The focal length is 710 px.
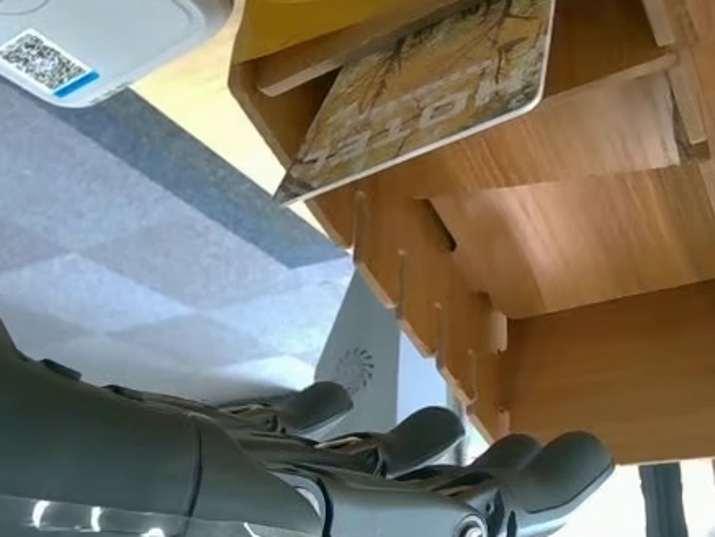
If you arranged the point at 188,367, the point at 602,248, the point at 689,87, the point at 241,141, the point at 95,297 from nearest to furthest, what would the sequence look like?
the point at 689,87 → the point at 602,248 → the point at 241,141 → the point at 95,297 → the point at 188,367

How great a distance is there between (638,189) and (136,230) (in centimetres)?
188.2

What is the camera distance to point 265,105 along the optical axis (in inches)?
7.11

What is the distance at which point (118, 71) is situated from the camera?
9.06 inches

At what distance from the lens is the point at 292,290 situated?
7.414 feet

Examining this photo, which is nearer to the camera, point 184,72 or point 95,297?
point 184,72

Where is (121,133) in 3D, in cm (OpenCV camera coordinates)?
(-51.2, -29.6, 160.0)

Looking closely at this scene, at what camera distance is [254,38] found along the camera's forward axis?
0.583ft

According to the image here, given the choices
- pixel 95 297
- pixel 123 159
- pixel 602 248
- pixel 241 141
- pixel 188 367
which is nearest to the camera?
pixel 602 248

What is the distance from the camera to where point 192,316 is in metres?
2.444

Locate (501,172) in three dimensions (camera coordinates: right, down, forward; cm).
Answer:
(4.4, -2.9, 21.0)

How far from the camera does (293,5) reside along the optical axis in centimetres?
17.4

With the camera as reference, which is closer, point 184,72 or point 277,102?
point 277,102

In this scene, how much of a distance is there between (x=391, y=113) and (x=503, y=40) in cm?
2.4

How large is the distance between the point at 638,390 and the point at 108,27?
0.202 metres

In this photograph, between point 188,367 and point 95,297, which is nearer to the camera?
point 95,297

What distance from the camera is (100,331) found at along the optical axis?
2.582 meters

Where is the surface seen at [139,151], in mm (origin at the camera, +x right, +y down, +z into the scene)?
(-489, -265, 1652)

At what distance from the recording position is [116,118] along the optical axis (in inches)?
61.26

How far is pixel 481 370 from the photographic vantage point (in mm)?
255

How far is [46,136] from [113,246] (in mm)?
477

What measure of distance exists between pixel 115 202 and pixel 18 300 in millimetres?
780

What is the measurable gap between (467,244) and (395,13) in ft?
0.365
